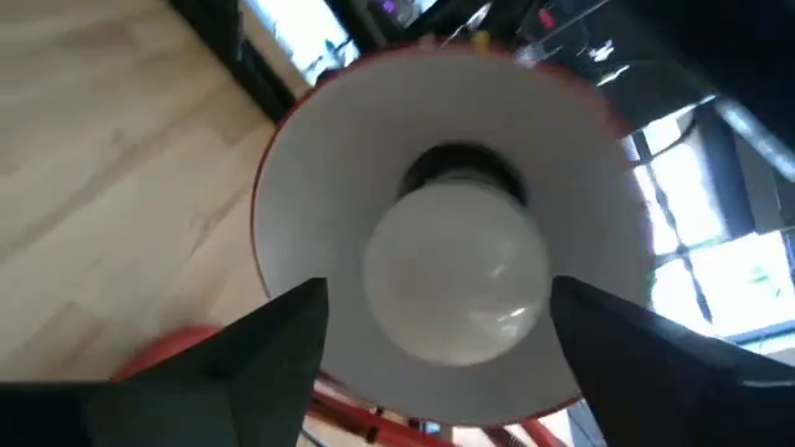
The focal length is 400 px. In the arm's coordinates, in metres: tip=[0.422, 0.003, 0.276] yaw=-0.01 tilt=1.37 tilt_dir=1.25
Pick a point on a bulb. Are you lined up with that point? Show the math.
Bulb: at (458, 282)
Where the gripper would land if it went straight down: (395, 313)
Gap right in the picture ≈ 0.005 m
Gap up in the picture ≈ 0.006 m
Picture right, in the arm's axes = (cos(yaw), sin(yaw)) = (cos(-0.01), sin(-0.01)) = (1.000, -0.010)
Picture up, in the arm's axes = (-sin(yaw), cos(yaw)) = (0.010, 1.000)
Move = gap right * picture right + gap up * picture up = 0.005 * (1.000, -0.010) + 0.006 * (0.010, 1.000) = (0.005, 0.006) m
Target = tip + move = (0.422, 0.003) + (0.005, 0.006) = (0.427, 0.009) m
Length of the move = sqrt(0.005^2 + 0.006^2) = 0.008 m
Lined up (within 0.02 m)? 0.008 < 0.02, so yes
